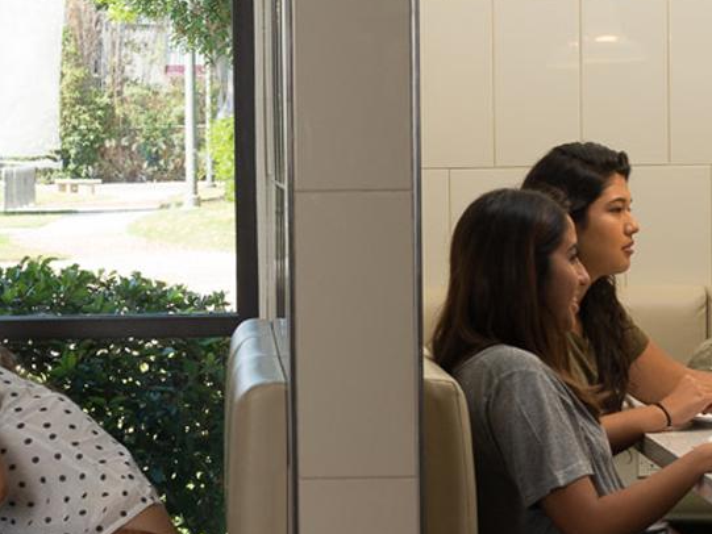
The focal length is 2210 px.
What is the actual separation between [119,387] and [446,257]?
126cm

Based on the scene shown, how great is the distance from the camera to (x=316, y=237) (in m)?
2.99

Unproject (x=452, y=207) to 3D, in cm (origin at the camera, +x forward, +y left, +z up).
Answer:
(552, -24, 15)

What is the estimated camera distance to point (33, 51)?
4503 mm

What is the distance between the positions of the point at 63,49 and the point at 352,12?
65.6 inches

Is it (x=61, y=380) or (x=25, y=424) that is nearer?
(x=25, y=424)

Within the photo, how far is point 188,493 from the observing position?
4.59m

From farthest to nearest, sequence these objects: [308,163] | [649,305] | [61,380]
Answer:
[649,305] → [61,380] → [308,163]

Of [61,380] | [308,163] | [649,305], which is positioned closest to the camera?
[308,163]

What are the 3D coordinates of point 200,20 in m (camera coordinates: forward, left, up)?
(4.52, 0.32, 0.51)

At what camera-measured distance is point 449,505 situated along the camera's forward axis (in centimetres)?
317

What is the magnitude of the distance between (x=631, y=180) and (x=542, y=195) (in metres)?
2.21

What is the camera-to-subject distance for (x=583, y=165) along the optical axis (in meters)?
4.05

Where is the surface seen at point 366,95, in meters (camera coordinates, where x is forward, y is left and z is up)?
(2.97, -0.01, 0.23)

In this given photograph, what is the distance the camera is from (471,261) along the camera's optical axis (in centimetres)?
339

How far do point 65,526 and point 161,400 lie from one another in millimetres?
1248

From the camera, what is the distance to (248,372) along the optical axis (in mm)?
3343

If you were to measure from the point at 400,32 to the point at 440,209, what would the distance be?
101 inches

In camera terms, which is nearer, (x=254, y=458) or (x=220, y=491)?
(x=254, y=458)

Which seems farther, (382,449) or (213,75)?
(213,75)

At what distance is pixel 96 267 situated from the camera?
14.9ft

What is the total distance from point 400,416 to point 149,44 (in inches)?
67.3

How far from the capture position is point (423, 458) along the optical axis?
3.03m
